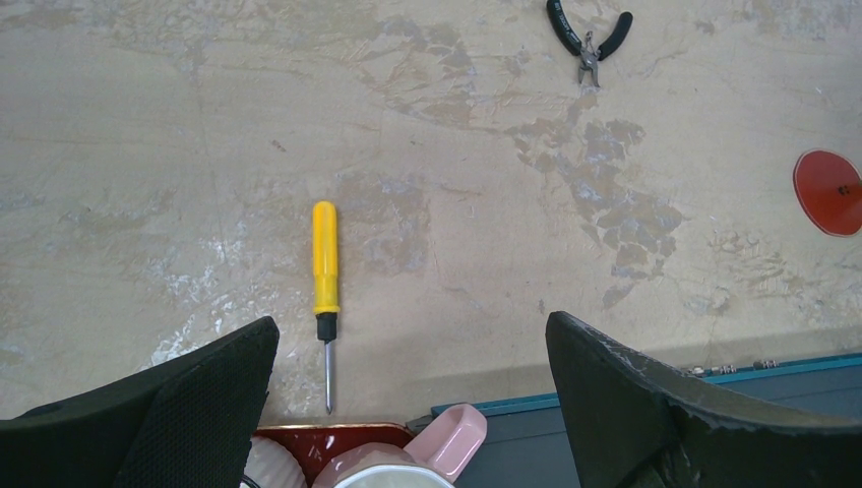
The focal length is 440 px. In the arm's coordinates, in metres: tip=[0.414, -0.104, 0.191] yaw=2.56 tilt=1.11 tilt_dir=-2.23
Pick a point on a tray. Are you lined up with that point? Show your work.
Tray: at (305, 437)
Going straight down, the gripper lands at: (385, 348)
Gap right in the picture ≈ -0.051 m
Gap up in the picture ≈ -0.059 m
Picture right, in the arm's axes = (cos(yaw), sin(yaw)) = (cos(2.56), sin(2.56)) = (-0.836, 0.549)
Picture up, in the arm's axes = (-sin(yaw), cos(yaw)) = (-0.549, -0.836)
Move = gap right × picture right + gap up × picture up = -0.051 × (-0.836, 0.549) + (-0.059) × (-0.549, -0.836) = (0.075, 0.021) m
New position = tip + move = (0.414, -0.104) + (0.075, 0.021) = (0.489, -0.083) m
Distance to move = √(0.075² + 0.021²) = 0.078 m
Lined up (within 0.02 m)? 0.078 ≥ 0.02, so no
